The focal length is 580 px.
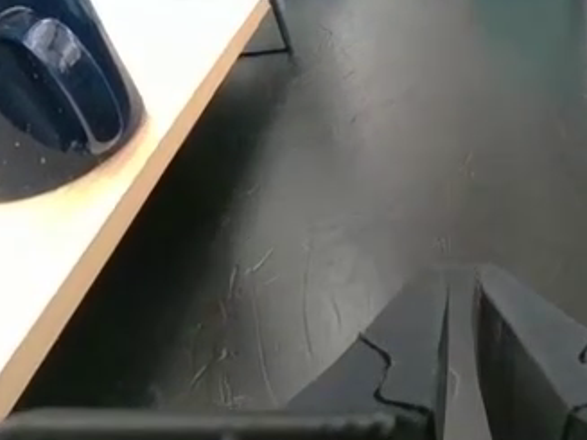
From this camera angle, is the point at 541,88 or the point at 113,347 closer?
the point at 113,347

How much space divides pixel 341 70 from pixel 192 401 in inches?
9.32

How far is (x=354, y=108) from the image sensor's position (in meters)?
0.342

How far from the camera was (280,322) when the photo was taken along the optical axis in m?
0.237

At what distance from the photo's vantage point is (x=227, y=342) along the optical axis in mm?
239

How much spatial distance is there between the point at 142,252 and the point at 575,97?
0.236 m

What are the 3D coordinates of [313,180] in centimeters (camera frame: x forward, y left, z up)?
(30.0, -1.1, 2.0)

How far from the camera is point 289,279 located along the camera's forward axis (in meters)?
0.253

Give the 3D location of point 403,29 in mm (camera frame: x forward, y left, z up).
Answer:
(401, -78, 135)

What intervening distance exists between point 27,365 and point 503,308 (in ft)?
0.590

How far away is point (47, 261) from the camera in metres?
0.242

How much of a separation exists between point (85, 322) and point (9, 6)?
129 mm

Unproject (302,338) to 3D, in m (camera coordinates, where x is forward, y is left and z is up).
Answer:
(0.227, -0.005, -0.045)

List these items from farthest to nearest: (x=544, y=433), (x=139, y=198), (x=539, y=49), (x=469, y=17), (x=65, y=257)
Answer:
(x=469, y=17) > (x=539, y=49) > (x=139, y=198) > (x=65, y=257) > (x=544, y=433)

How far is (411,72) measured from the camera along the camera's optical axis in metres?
0.355

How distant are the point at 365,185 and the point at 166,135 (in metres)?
0.098

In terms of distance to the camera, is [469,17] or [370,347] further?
[469,17]

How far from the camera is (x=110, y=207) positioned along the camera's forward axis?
10.15 inches

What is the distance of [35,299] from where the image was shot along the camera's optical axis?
227 millimetres

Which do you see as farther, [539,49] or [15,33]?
[539,49]

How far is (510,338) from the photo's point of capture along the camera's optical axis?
0.074 meters

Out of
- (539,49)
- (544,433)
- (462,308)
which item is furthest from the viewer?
(539,49)
